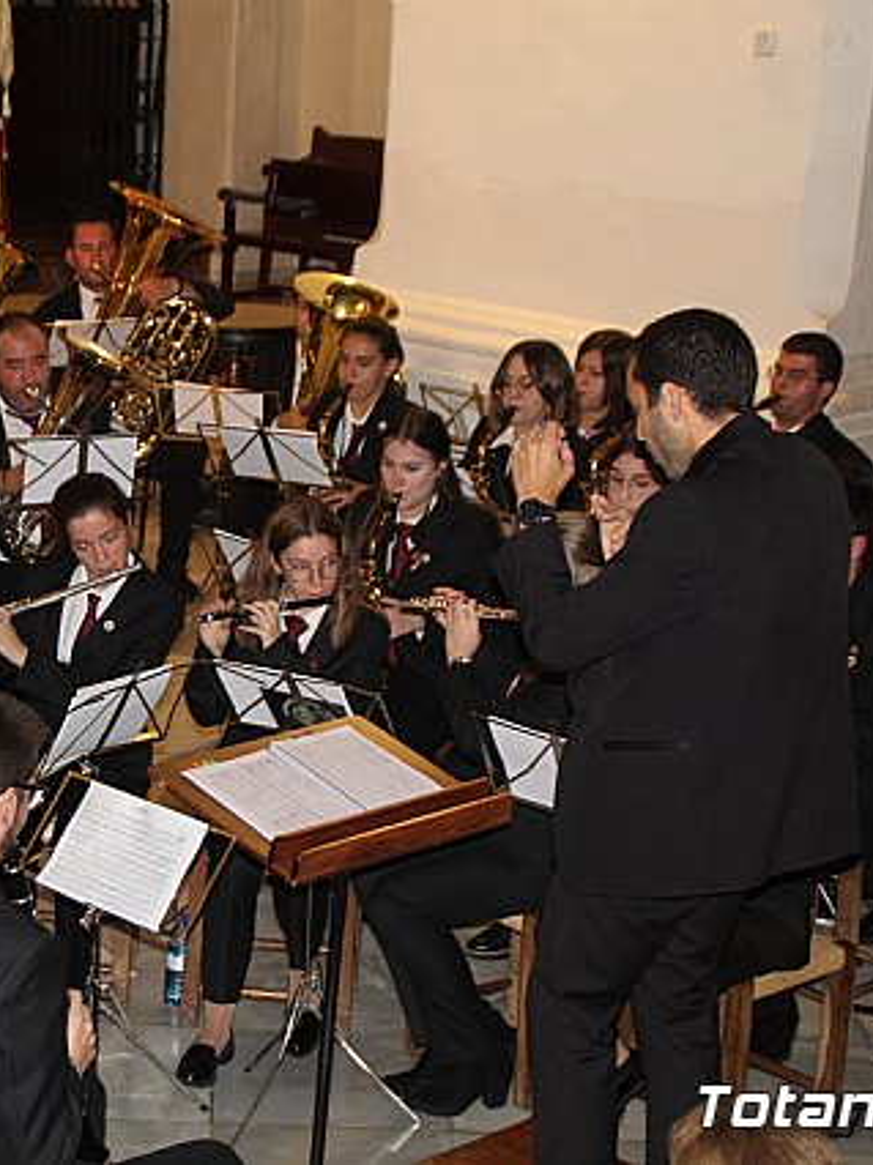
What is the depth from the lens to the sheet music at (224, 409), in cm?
749.0
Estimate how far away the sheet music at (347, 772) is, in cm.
484.0
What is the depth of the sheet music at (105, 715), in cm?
497.7
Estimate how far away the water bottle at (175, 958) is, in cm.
600.0
